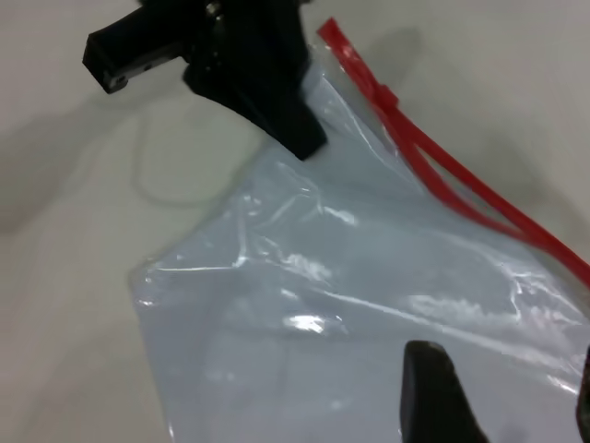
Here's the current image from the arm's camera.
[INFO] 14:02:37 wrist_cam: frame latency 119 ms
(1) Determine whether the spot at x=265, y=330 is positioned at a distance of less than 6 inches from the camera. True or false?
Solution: false
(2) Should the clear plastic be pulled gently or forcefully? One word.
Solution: Gently
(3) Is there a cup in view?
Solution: No, there isn't.
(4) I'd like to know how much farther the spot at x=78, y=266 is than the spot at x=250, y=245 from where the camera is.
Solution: 2.1 inches
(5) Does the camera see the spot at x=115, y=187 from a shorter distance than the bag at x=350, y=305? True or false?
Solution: false
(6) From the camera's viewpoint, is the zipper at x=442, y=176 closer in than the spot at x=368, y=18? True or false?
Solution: true
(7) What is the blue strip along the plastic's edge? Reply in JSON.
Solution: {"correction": "The strip is red, not blue", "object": "zipper"}
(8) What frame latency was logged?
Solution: 119 ms
